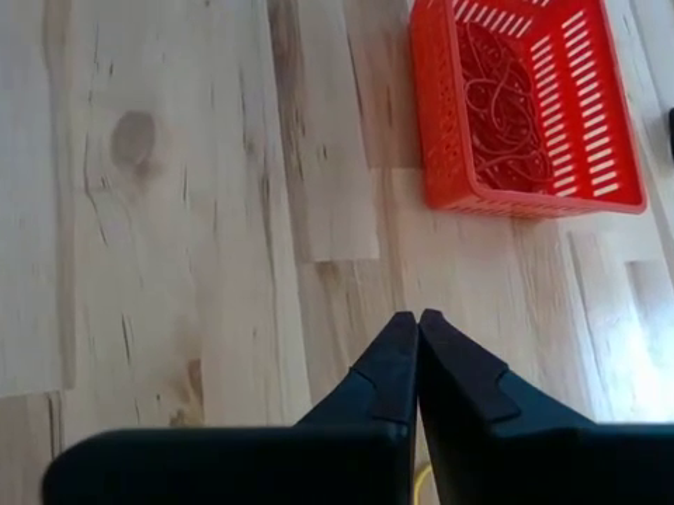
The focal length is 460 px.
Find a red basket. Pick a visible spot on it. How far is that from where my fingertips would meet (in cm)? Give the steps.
Where the fingertips would meet: pixel (423, 331), depth ≈ 10.9 cm
Red basket: pixel (555, 30), depth ≈ 28.9 cm
Ahead = object depth - fingertip depth = 28.9 - 10.9 = 18.0 cm
Right of the fingertips ≈ 10.2 cm
Down from the fingertips ≈ -16.1 cm
Total distance = sqrt(ahead^2 + right^2 + down^2) = sqrt(18.0^2 + 10.2^2 + (-16.1)^2) = 26.2 cm
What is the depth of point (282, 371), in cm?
20.0
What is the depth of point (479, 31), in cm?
28.9
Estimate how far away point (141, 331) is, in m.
0.18
